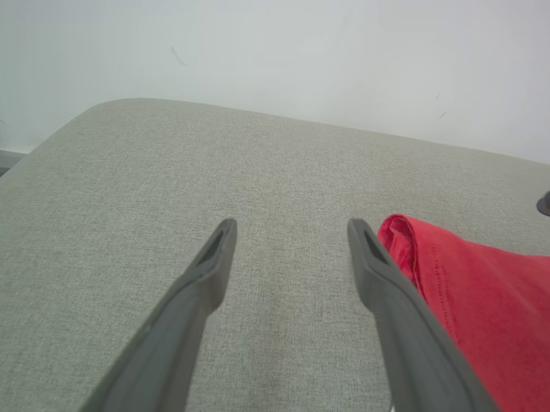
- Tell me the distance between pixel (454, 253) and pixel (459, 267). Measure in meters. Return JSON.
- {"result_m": 0.010}
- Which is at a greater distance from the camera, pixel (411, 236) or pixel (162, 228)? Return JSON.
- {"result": "pixel (162, 228)"}
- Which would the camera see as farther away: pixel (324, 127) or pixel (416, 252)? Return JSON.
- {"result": "pixel (324, 127)"}
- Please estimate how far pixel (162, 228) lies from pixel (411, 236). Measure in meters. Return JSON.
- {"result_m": 0.198}
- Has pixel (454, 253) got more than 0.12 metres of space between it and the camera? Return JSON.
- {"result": true}
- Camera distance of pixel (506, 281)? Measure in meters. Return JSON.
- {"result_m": 0.201}
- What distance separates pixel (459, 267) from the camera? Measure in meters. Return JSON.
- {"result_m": 0.190}
